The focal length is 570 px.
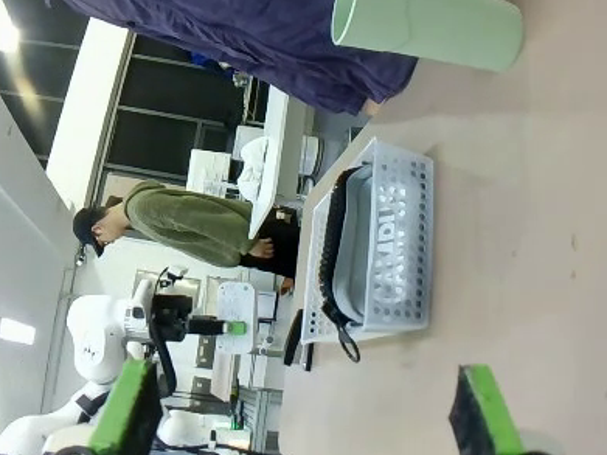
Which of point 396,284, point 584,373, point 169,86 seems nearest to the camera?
point 584,373

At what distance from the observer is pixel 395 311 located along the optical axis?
555 millimetres

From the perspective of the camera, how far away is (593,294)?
346mm

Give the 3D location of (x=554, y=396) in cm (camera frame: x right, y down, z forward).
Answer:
(18.0, 12.1, 36.6)

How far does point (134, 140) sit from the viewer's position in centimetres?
505.4

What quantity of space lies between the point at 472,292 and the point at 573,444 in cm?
20.8

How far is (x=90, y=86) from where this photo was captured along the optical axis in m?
4.764

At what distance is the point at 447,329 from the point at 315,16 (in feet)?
1.300

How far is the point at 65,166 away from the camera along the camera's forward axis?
4942mm

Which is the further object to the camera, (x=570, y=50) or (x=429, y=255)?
(x=429, y=255)

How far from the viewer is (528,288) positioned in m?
0.425

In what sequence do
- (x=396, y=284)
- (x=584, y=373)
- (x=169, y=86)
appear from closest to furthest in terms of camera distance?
(x=584, y=373) < (x=396, y=284) < (x=169, y=86)

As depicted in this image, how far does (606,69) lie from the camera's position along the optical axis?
34.5cm

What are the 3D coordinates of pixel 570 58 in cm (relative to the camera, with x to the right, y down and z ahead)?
(20.6, -12.7, 38.8)

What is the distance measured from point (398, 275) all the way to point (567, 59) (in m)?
0.263

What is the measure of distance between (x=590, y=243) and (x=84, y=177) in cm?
515.2

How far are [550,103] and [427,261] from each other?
0.225m

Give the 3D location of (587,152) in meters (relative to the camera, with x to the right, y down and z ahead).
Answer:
(0.203, -0.051, 0.367)

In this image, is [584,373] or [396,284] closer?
[584,373]

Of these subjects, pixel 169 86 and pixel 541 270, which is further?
pixel 169 86

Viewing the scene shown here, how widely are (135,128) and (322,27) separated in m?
4.675

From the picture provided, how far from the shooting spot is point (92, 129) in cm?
486.7

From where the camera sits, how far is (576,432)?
1.090ft
